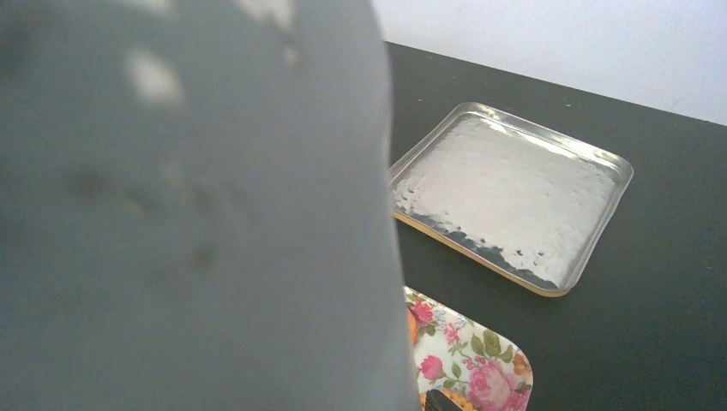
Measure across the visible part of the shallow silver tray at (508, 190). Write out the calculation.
Physical size ≈ 18.6 cm
Edges: (419, 142), (599, 236)
Size in pixels = √((599 - 419)² + (236 - 142)²) = 203 px
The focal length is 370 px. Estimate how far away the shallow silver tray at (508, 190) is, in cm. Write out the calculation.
Distance = focal length · physical size / size in pixels = 370 · 18.6 / 203 = 33.9 cm
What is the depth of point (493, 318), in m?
0.264
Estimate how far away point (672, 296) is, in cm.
26.5
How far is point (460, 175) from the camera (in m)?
0.360
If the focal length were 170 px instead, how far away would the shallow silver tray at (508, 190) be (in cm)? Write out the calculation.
Distance = focal length · physical size / size in pixels = 170 · 18.6 / 203 = 15.6 cm
